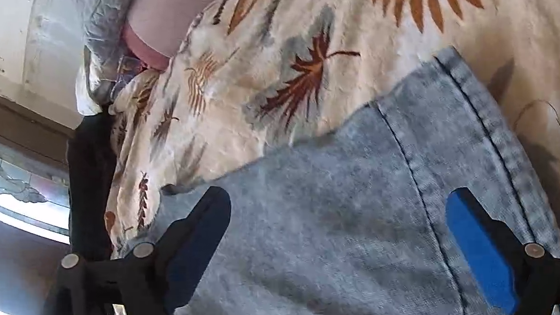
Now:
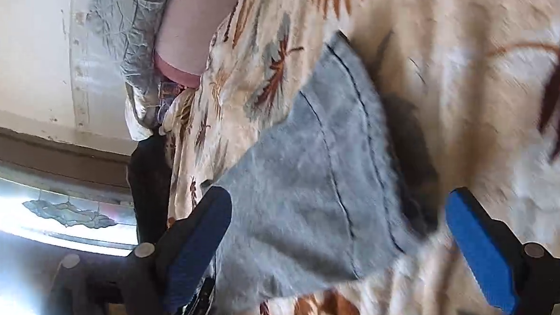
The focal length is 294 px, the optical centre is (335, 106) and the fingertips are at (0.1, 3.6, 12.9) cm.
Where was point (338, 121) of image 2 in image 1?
[443, 159]
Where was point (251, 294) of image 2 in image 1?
out of view
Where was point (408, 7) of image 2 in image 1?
[537, 44]
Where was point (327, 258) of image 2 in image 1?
out of view
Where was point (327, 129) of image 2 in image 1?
[421, 166]
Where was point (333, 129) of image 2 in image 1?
[433, 168]
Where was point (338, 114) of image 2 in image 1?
[443, 150]
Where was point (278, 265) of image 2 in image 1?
out of view
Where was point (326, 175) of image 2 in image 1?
[420, 226]
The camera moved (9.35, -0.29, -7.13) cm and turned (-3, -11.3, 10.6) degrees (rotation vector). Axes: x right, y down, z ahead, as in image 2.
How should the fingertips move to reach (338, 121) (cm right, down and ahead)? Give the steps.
Match in image 1: (443, 159)
Lens distortion: small
Corrected for the turn = (443, 159) rotated by (3, 11.3, -10.6) degrees = (521, 120)
Shift in x = 521 - 338 = 183 px
Pixels from centre = 521 - 335 = 186 px
Depth = (focal length * move right - pixels from centre * move ahead) / shift = (294 * 9.35 - 186 * (-7.13)) / 183 = (2748.9 - (-1326.18)) / 183 = 4075.08 / 183 = 22.3 cm
Right of the camera = (x - centre x) * depth / focal length = (338 - 335) * 22.3 / 294 = 0.2 cm
Down from the camera = (y - centre y) * depth / focal length = (121 - 106) * 22.3 / 294 = 1.1 cm
Offset = (right, down, depth) - fingertips = (0.2, 1.1, 22.3) - (0.1, 3.6, 12.9) = (0.1, -2.5, 9.4) cm
Between the fingers? no
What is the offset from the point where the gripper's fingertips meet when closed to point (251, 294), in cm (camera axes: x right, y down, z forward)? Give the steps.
Match in image 1: out of view, so can't triangulate
Depth by eye ≈ 27.6 cm
Right of the camera ≈ -9.7 cm
Down from the camera ≈ 21.5 cm
Offset = (right, down, depth) - fingertips = (-9.7, 21.5, 27.6) - (0.1, 3.6, 12.9) = (-9.8, 17.9, 14.7) cm
Between the fingers? no
